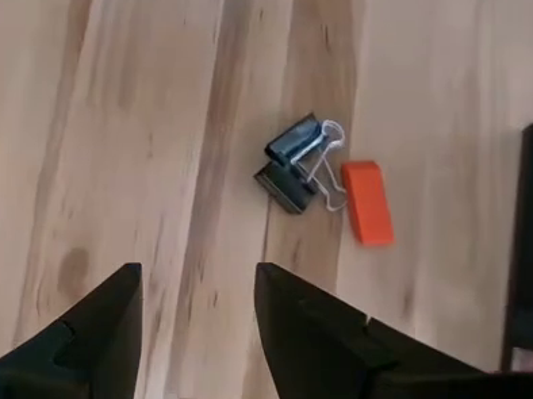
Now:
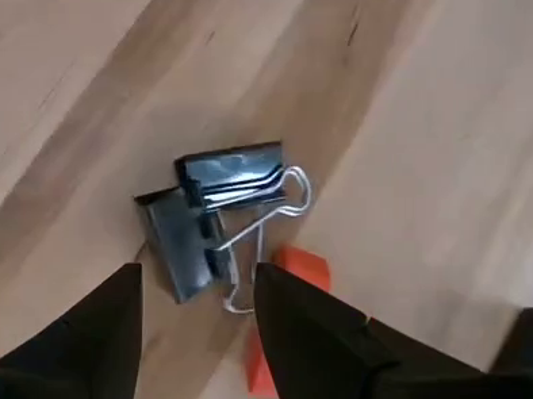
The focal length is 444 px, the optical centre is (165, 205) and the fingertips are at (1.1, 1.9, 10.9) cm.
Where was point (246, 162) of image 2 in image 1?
[300, 131]
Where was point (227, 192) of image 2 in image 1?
[298, 151]
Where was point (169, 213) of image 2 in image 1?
[274, 175]
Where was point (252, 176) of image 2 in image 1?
[306, 137]
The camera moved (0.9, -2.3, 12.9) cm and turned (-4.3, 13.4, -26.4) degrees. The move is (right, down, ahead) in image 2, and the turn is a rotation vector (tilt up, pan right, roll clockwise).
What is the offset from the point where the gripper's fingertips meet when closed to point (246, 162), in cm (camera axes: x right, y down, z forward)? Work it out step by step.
Same point in image 1: (300, 131)
Lens distortion: small, but the parallax is too slight for a reliable depth
Estimated depth ≈ 14.0 cm
Right of the camera = (x − centre x) × depth ÷ focal length = (246 − 165) × 14.0 ÷ 444 = 2.6 cm
Down from the camera = (y − centre y) × depth ÷ focal length = (162 − 205) × 14.0 ÷ 444 = -1.4 cm
Offset = (right, down, depth) − fingertips = (2.6, -1.4, 14.0) − (1.1, 1.9, 10.9) = (1.5, -3.3, 3.1) cm
Between the fingers? no
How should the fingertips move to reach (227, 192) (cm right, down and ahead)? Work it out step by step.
Same point in image 1: (298, 151)
Lens distortion: small
With the camera's turn undone = (298, 151) rotated by (4.3, -13.4, 26.4) degrees = (211, 161)
Shift in y = 161 − 192 = -31 px
Pixels from centre = 161 − 205 = -44 px
Depth = (focal length × move down − pixels from centre × move ahead) ÷ shift = (444 × (-2.3) − (-44) × 12.9) ÷ (-31) = (-1021.2 − (-567.6)) ÷ (-31) = -453.6 ÷ (-31) = 14.6 cm
Right of the camera = (x − centre x) × depth ÷ focal length = (227 − 165) × 14.6 ÷ 444 = 2.0 cm
Down from the camera = (y − centre y) × depth ÷ focal length = (192 − 205) × 14.6 ÷ 444 = -0.4 cm
Offset = (right, down, depth) − fingertips = (2.0, -0.4, 14.6) − (1.1, 1.9, 10.9) = (0.9, -2.3, 3.7) cm
Between the fingers? no
